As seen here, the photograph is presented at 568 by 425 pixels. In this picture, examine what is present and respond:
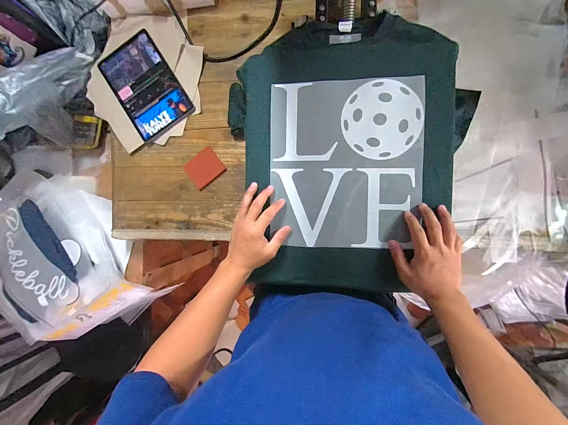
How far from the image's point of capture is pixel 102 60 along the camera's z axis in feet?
2.098

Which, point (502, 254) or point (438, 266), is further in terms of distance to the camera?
point (502, 254)

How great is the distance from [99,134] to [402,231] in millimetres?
867

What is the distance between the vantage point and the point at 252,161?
0.484 m

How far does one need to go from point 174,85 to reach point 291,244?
0.511 meters

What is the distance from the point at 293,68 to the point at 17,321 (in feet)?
3.541

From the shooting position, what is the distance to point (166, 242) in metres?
0.850

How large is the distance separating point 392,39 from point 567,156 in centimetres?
44.8

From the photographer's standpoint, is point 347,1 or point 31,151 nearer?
point 347,1

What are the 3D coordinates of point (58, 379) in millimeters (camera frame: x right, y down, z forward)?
(-936, 694, 1002)

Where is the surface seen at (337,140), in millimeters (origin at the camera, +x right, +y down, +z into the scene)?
(102, -137, 461)

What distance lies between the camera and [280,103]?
0.474 m

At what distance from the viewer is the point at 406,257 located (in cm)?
44.1

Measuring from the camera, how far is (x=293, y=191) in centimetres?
47.4

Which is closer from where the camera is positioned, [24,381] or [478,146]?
[478,146]

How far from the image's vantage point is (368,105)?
0.455 m

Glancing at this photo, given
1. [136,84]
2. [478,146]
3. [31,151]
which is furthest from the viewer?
[31,151]

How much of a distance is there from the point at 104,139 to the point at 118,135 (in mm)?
158

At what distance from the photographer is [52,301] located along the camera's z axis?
658 millimetres

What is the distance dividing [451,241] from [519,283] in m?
0.915

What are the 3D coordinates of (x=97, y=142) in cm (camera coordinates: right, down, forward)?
(-55.6, -20.9, 72.1)

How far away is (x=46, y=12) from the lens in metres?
0.640

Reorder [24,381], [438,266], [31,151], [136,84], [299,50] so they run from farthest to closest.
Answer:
1. [24,381]
2. [31,151]
3. [136,84]
4. [299,50]
5. [438,266]
